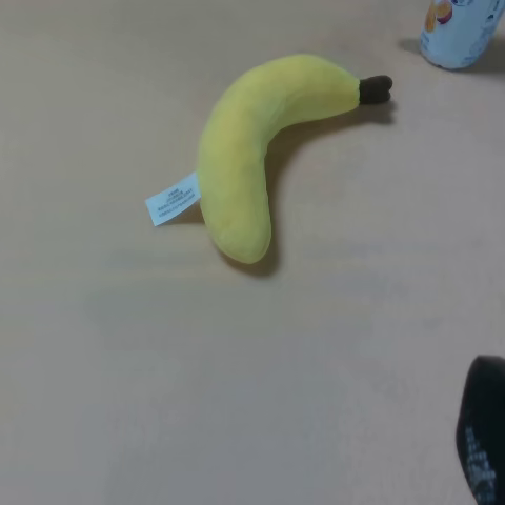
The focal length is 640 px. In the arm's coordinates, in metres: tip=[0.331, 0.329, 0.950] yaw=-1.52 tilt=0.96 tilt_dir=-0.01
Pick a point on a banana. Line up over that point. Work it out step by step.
Banana: pixel (253, 146)
Spot straight below the gripper: below the image
Error right in the image ~ 0.065 m
Error up in the image ~ 0.231 m
Image right, in the arm's axes = (cos(yaw), sin(yaw)) = (cos(-1.52), sin(-1.52)) = (0.051, -0.999)
Image up, in the arm's axes = (-sin(yaw), cos(yaw)) = (0.999, 0.051)
Move = error right * image right + error up * image up = 0.065 * (0.051, -0.999) + 0.231 * (0.999, 0.051) = (0.234, -0.053) m
Goal = tip + move = (0.331, 0.329) + (0.234, -0.053) = (0.565, 0.276) m
Length of the move = sqrt(0.234**2 + (-0.053)**2) = 0.240 m
Lined up before moving (within 0.02 m)? 0.240 >= 0.02, so no
